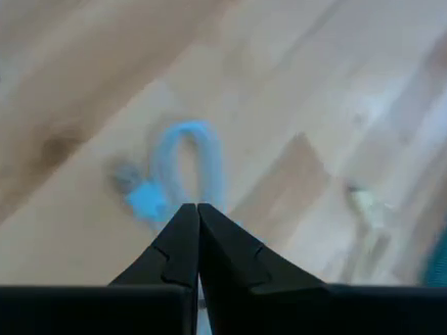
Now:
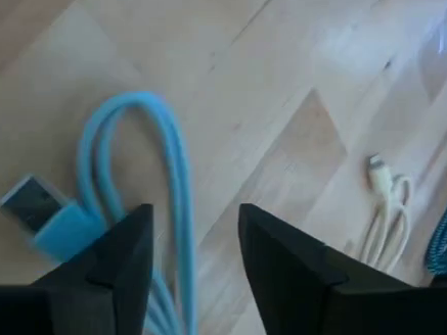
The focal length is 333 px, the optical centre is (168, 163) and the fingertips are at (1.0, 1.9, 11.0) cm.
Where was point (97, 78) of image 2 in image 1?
[171, 114]
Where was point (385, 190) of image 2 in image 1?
[366, 210]
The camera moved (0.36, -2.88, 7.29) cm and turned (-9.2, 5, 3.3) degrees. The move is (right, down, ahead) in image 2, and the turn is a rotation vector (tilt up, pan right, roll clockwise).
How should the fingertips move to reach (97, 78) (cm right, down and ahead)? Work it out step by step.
Same point in image 1: (171, 114)
Lens distortion: small
With the camera's turn undone = (171, 114) rotated by (9.2, -5, -3.3) degrees = (137, 58)
Shift in x = 137 - 97 = 40 px
Pixels from centre = 137 - 168 = -31 px
Depth = (focal length * move right - pixels from centre * move ahead) / shift = (333 * 0.36 - (-31) * 7.29) / 40 = (119.88 - (-225.99)) / 40 = 345.87 / 40 = 8.6 cm
Right of the camera = (x - centre x) * depth / focal length = (97 - 168) * 8.6 / 333 = -1.8 cm
Down from the camera = (y - centre y) * depth / focal length = (78 - 163) * 8.6 / 333 = -2.2 cm
Offset = (right, down, depth) - fingertips = (-1.8, -2.2, 8.6) - (1.0, 1.9, 11.0) = (-2.8, -4.1, -2.4) cm
Would the fingertips close on that exact spot? no
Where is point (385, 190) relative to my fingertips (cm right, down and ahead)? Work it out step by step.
Same point in image 1: (366, 210)
Lens distortion: small
With the camera's turn undone = (366, 210) rotated by (9.2, -5, -3.3) degrees = (328, 145)
Shift in x = 328 - 385 = -57 px
Pixels from centre = 328 - 168 = 160 px
Depth = (focal length * move right - pixels from centre * move ahead) / shift = (333 * 0.36 - 160 * 7.29) / (-57) = (119.88 - 1166.4) / (-57) = -1046.52 / (-57) = 18.4 cm
Right of the camera ~ 12.2 cm
Down from the camera ~ 1.5 cm
Offset = (right, down, depth) - fingertips = (12.2, 1.5, 18.4) - (1.0, 1.9, 11.0) = (11.2, -0.4, 7.4) cm
Would the fingertips close on that exact spot? no
